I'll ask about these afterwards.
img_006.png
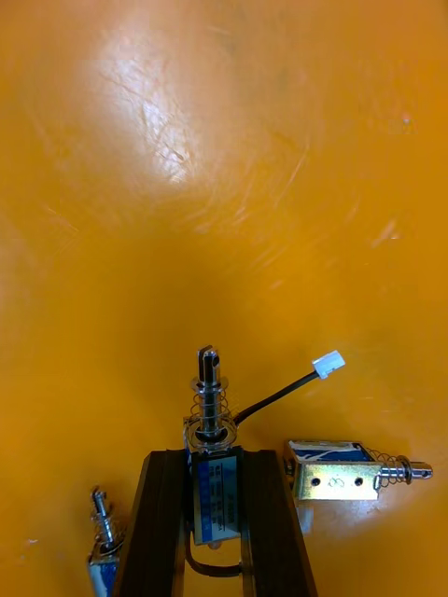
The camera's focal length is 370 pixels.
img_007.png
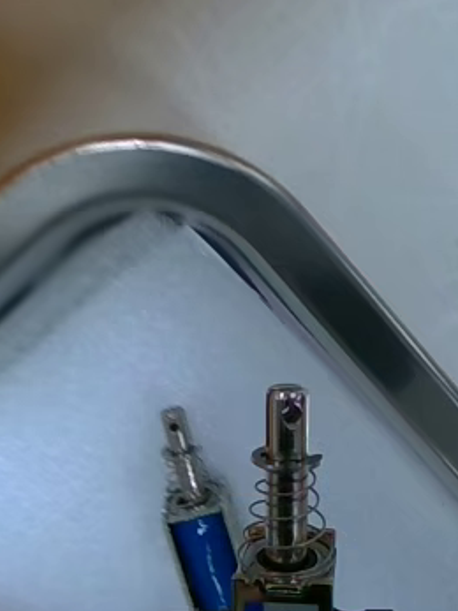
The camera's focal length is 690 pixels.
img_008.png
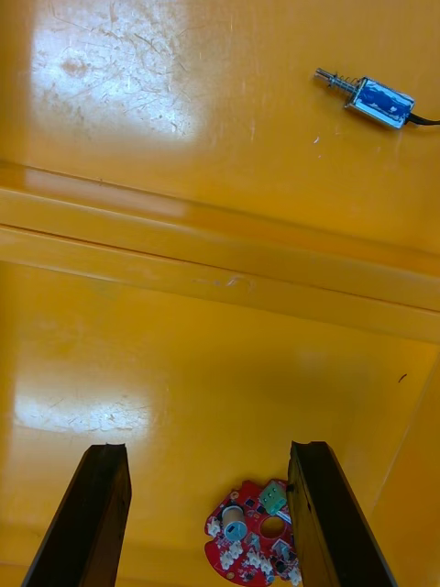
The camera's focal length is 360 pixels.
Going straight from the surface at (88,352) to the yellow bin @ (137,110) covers 149 mm.
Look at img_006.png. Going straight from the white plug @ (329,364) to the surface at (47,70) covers 134 mm.
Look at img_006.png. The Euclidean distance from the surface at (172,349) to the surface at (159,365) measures 7 mm.
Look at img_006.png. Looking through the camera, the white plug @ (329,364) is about 131 mm away.
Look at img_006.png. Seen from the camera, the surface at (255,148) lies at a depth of 118 mm.
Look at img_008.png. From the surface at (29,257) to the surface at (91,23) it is 126 mm.
